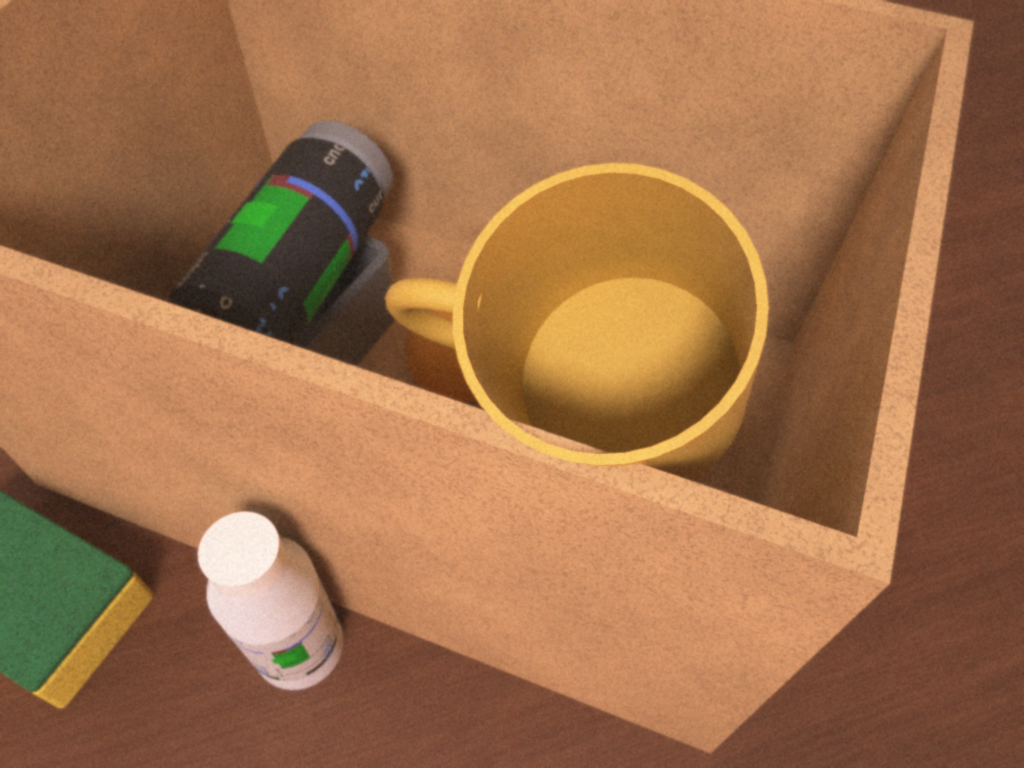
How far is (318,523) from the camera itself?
0.351 metres

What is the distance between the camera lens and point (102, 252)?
0.452 m

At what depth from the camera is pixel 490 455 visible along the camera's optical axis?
0.247 m

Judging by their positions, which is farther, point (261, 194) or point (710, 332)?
point (261, 194)

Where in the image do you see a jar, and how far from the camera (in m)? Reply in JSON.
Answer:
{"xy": [291, 234], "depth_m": 0.424}

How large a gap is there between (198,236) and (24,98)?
0.520 feet

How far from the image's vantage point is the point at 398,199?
56.5cm

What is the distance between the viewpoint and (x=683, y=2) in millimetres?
386

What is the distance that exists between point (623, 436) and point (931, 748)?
231 millimetres

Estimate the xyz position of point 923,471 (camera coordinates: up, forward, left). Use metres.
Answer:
(-0.050, 0.489, -0.233)

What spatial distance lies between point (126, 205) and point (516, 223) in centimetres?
28.5

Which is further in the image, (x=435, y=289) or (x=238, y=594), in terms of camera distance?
(x=238, y=594)

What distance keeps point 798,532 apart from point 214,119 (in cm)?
42.2

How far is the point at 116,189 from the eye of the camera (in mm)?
447

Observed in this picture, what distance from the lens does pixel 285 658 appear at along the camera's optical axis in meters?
0.376

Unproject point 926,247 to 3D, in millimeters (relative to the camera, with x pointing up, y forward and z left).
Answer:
(45, 286, -137)

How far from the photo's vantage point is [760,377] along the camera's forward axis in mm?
519

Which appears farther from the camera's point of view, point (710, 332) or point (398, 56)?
point (398, 56)
